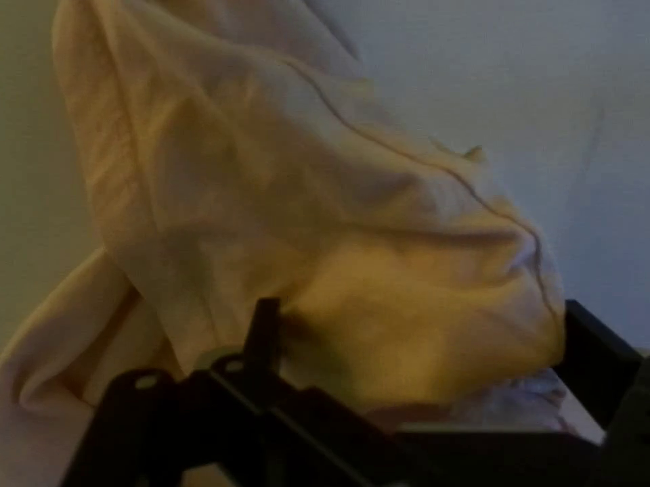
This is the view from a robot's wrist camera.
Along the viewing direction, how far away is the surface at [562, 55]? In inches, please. It's roughly 7.2 inches from the lens.
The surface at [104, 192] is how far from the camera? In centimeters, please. The camera is 16.3 centimeters from the surface at [104, 192].
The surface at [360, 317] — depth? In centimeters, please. The surface at [360, 317] sits about 15.4 centimeters away.
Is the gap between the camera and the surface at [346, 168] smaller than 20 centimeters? yep
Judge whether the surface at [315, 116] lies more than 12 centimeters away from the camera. yep
